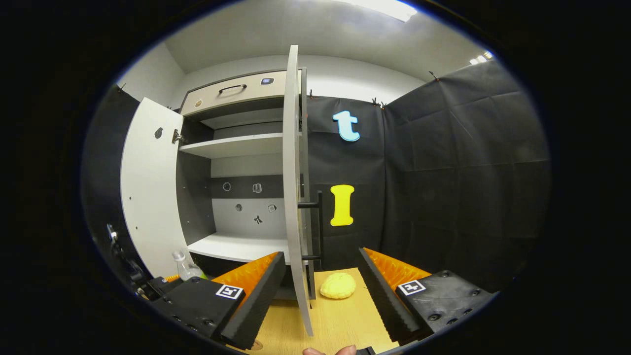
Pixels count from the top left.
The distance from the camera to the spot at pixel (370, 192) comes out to 1131 mm.
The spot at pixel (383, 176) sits 1159 mm from the camera.
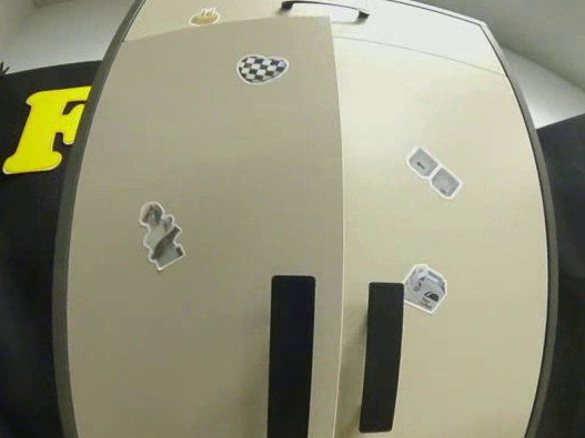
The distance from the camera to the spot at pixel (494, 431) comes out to 278 mm.
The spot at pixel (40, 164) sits 760 mm from the camera.
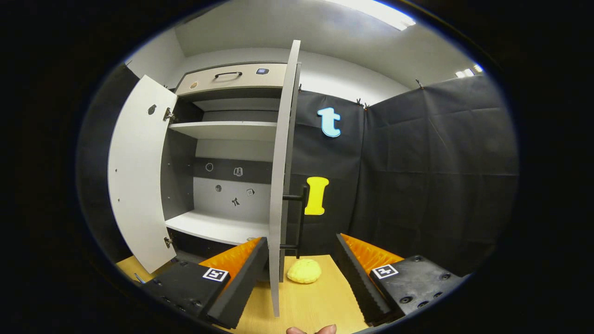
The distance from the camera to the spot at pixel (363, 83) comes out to 1386 mm.
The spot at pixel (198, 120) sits 665 mm from the camera.
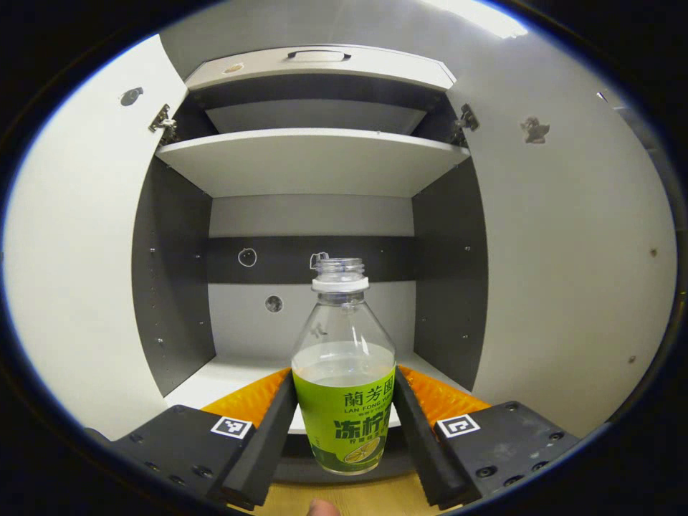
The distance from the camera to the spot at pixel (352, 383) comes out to 94 mm.
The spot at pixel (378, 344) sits 109 mm from the camera.
